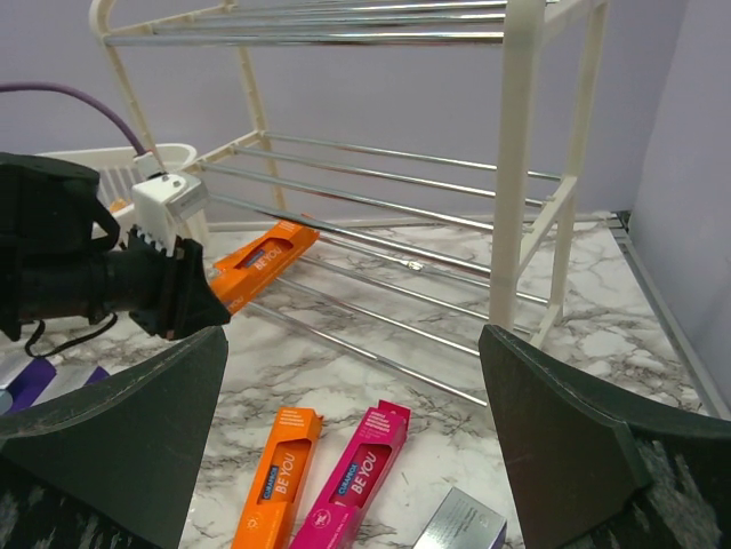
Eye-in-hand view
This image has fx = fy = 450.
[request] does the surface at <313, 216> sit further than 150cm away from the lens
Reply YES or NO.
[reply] NO
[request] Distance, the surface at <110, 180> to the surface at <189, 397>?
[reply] 83.3cm
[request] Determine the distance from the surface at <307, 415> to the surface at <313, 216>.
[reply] 47.1cm
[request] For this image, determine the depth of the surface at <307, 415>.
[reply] 44.6cm
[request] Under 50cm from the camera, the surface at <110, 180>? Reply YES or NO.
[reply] NO
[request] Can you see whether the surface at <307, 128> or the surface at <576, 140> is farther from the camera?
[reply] the surface at <307, 128>
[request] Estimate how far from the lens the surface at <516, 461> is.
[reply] 11.2cm
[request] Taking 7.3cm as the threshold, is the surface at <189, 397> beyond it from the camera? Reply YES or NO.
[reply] YES
